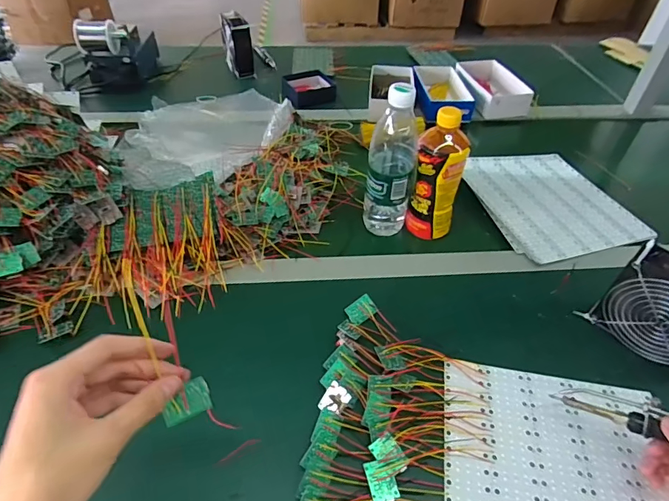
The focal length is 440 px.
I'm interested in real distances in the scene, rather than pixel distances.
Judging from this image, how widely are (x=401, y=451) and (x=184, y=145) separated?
66.1cm

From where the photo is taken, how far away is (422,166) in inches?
23.79

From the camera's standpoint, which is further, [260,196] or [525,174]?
[525,174]

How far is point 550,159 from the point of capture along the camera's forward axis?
32.26 inches

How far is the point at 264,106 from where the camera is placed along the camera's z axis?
38.09 inches

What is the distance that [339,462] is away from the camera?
1.400ft

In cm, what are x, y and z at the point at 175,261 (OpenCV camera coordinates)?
(-20.6, 1.5, 56.8)

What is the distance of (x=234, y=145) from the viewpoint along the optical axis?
81.2 cm

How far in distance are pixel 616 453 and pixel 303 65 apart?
101.8cm

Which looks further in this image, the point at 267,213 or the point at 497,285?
the point at 267,213

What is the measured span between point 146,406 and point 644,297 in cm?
51.4

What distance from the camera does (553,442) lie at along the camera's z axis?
45.3cm

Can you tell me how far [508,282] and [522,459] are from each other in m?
0.231

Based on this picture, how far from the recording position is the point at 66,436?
0.271 meters

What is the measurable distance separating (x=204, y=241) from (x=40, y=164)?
23.4 centimetres

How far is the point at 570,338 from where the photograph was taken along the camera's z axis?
0.557 metres

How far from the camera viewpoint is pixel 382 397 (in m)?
0.465

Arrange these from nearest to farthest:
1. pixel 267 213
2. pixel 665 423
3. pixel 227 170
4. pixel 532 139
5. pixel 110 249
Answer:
1. pixel 665 423
2. pixel 110 249
3. pixel 267 213
4. pixel 227 170
5. pixel 532 139

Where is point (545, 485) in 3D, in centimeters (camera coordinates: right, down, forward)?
(20.4, 22.7, 42.4)

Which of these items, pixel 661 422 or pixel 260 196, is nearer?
pixel 661 422

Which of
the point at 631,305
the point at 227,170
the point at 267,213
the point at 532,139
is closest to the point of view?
the point at 631,305

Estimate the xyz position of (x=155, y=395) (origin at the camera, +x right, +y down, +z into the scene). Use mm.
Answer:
(-130, 105, 317)

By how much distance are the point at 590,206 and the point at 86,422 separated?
0.755m
